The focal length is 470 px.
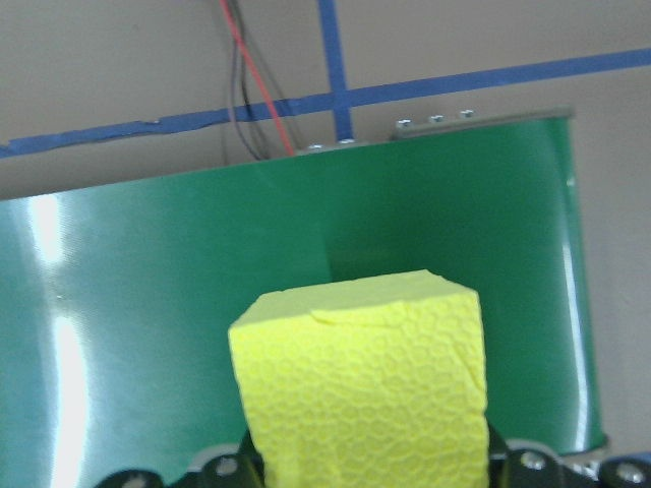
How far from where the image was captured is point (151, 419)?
0.215 metres

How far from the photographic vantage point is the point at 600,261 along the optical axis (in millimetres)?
286

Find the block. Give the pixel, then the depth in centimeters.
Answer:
(361, 377), 11.2 centimeters

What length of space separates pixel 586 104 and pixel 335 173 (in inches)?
6.97

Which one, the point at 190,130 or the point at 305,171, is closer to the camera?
the point at 305,171

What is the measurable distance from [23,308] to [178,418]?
3.43 inches

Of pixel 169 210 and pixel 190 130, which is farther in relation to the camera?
pixel 190 130

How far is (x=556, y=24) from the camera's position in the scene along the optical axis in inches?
11.14

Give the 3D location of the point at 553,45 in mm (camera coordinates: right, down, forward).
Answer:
(135, -120, 284)

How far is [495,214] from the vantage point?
0.694ft

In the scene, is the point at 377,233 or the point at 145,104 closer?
the point at 377,233

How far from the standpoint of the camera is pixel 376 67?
0.284 meters

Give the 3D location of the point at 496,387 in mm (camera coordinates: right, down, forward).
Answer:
(76, 66, 213)

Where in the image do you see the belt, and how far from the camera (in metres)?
(154, 306), 0.214 metres

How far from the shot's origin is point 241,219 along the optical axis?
212mm

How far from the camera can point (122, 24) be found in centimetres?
28.2

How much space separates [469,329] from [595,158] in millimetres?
229

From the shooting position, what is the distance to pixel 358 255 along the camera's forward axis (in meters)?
0.213

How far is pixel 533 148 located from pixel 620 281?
0.132 m
